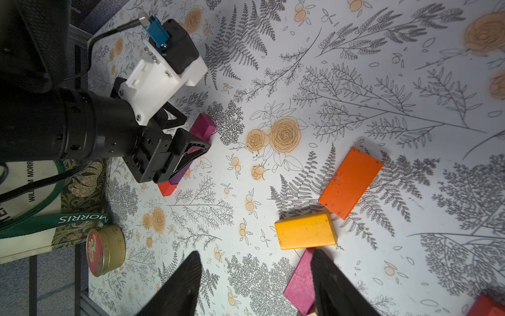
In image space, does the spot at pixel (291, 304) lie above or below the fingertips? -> In the picture, the spot at pixel (291, 304) is below the fingertips.
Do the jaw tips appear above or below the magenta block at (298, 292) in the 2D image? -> In the 2D image, the jaw tips are above the magenta block at (298, 292).
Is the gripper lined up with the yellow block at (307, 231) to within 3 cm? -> nope
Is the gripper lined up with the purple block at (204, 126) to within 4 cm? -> nope
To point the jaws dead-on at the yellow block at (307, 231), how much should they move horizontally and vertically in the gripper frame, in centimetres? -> Shift 5.5 cm right and 5.8 cm down.
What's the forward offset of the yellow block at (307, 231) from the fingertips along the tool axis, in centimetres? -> 7.3 cm.
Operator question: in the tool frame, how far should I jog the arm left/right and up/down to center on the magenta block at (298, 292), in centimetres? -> It's 4.6 cm right and 11.6 cm down.
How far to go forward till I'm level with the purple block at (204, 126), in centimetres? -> 19.2 cm.
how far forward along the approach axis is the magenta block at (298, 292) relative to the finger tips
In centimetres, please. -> Estimated 4.8 cm.
